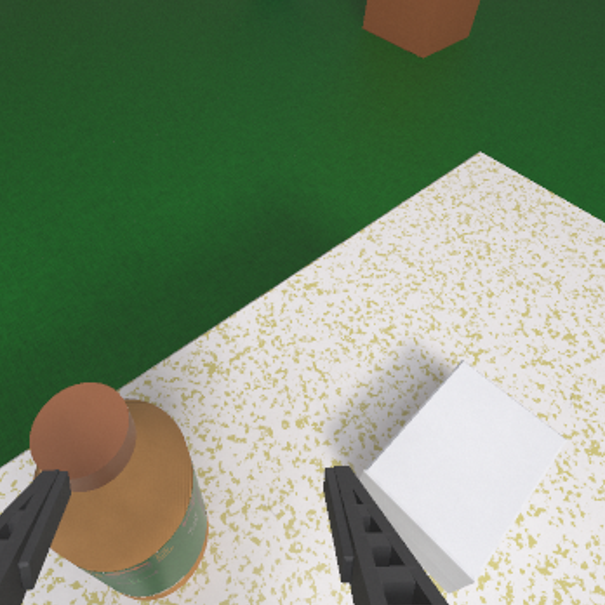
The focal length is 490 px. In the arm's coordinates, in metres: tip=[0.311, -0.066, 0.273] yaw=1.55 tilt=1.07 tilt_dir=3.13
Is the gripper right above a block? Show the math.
Block: pixel (461, 475)
Where the gripper would land, going straight down: (228, 583)
Offset right in the image ≈ 0.117 m
Offset up in the image ≈ 0.036 m
Image right, in the arm's axes = (cos(yaw), sin(yaw)) = (cos(1.55), sin(1.55)) = (0.021, 1.000)
Image up, in the arm's axes = (-sin(yaw), cos(yaw)) = (-1.000, 0.021)
Move = offset right × image right + offset up × image up = 0.117 × (0.021, 1.000) + 0.036 × (-1.000, 0.021) = (-0.034, 0.118) m
New position = tip + move = (0.311, -0.066) + (-0.034, 0.118) = (0.277, 0.052) m
Length of the move = √((-0.034)² + 0.118²) = 0.123 m
Lined up (within 0.02 m)? 0.123 ≥ 0.02, so no
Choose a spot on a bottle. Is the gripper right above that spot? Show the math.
Bottle: pixel (122, 491)
Where the gripper would land, going straight down: (228, 583)
Offset right in the image ≈ -0.029 m
Offset up in the image ≈ 0.011 m
Image right, in the arm's axes = (cos(yaw), sin(yaw)) = (cos(1.55), sin(1.55)) = (0.021, 1.000)
Image up, in the arm's axes = (-sin(yaw), cos(yaw)) = (-1.000, 0.021)
Move = offset right × image right + offset up × image up = -0.029 × (0.021, 1.000) + 0.011 × (-1.000, 0.021) = (-0.012, -0.029) m
New position = tip + move = (0.311, -0.066) + (-0.012, -0.029) = (0.299, -0.095) m
Length of the move = √((-0.012)² + (-0.029)²) = 0.031 m
Lined up (within 0.02 m)? 0.031 ≥ 0.02, so no
